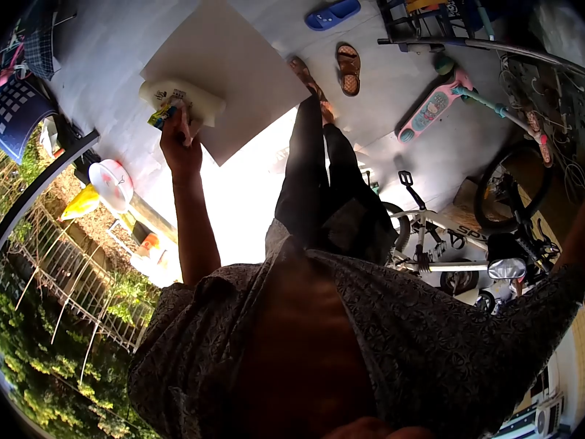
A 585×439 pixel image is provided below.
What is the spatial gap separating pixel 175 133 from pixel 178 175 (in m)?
0.08

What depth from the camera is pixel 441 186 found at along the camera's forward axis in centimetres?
123.2

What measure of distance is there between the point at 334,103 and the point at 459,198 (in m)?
1.11

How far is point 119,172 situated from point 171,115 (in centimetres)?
197.1

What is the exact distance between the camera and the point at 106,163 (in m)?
1.67

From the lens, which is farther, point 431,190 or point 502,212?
point 431,190

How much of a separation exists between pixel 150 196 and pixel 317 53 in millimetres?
2093

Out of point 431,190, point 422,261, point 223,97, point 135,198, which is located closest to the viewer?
point 223,97

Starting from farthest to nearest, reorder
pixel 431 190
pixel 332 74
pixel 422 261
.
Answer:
pixel 431 190
pixel 332 74
pixel 422 261

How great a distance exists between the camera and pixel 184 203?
15.56 inches

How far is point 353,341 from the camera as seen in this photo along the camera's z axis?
178 millimetres

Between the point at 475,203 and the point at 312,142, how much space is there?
47.60 inches

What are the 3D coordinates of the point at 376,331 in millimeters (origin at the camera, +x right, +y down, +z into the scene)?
(79, 106, 183)

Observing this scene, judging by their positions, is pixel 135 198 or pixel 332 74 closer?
pixel 332 74

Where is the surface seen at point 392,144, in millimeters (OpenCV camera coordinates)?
(586, -442, 1178)

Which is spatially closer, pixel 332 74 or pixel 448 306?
pixel 448 306

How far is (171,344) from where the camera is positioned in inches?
7.65

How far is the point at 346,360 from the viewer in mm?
161

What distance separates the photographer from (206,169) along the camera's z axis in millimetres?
1613

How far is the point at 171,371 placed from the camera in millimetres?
168

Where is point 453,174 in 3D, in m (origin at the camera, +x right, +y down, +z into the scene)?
(1.056, -0.294, 1.181)

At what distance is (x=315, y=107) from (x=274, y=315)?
3.099 feet

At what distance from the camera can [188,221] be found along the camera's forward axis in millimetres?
397
